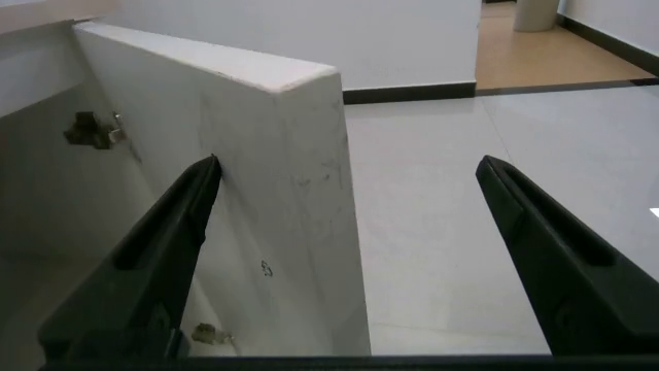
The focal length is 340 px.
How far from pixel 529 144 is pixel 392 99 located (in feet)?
2.056

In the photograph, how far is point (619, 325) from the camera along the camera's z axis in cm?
6.6

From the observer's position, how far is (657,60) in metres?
1.484

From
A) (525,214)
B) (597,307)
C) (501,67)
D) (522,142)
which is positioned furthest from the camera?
(501,67)

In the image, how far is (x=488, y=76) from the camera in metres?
1.661

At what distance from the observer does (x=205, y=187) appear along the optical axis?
4.46 inches

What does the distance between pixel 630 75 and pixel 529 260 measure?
2008 millimetres

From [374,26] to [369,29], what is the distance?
0.024 metres

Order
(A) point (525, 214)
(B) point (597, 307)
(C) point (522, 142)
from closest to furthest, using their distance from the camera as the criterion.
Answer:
(B) point (597, 307), (A) point (525, 214), (C) point (522, 142)

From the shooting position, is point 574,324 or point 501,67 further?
point 501,67

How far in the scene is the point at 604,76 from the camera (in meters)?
1.532

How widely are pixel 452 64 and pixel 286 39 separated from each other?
73.6 centimetres

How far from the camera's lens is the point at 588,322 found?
7.3 centimetres

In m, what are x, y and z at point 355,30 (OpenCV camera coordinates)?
(0.121, -0.667, 1.412)

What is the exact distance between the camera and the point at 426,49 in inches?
58.31

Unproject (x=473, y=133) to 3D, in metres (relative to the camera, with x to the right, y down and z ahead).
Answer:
(0.571, -0.219, 1.314)

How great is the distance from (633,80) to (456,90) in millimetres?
742

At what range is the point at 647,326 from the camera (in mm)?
64

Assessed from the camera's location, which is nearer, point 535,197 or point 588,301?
point 588,301

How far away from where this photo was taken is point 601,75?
154.5 cm

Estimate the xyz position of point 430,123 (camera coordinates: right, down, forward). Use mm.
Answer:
(437, -279, 1418)

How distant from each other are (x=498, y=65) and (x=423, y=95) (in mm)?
523

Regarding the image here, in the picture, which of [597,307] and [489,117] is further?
[489,117]
